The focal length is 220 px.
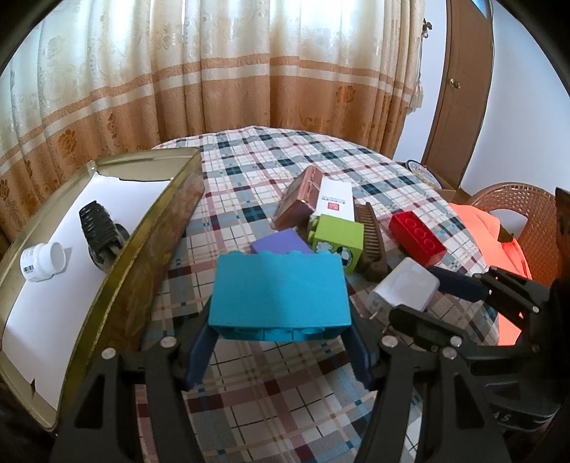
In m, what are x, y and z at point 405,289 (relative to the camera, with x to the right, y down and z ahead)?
(0.085, 0.031, 0.127)

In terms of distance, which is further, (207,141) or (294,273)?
(207,141)

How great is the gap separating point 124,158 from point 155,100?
1.168 feet

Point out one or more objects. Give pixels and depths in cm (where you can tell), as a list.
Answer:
- white bottle (42,263)
- long tin tray (157,228): 14.0 cm
- checked tablecloth (271,410): 9.7 cm
- blue block (280,289): 9.7 cm
- black hair clip (102,235): 11.8 cm

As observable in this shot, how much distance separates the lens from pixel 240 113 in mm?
526

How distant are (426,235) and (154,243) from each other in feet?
0.803

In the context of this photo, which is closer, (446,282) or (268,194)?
(446,282)

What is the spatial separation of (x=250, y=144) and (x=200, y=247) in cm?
25.1

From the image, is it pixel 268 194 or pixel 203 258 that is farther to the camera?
pixel 268 194

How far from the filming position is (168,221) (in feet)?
0.519

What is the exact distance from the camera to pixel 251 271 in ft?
0.333

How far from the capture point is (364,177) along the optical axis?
0.292 metres

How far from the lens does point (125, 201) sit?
0.708 ft

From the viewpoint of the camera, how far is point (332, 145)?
36.6 cm

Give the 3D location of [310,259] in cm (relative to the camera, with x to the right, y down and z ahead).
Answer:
(1.6, 0.8, 10.6)

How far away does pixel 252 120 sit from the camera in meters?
0.539

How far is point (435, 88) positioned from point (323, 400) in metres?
1.466

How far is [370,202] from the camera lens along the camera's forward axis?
0.815ft
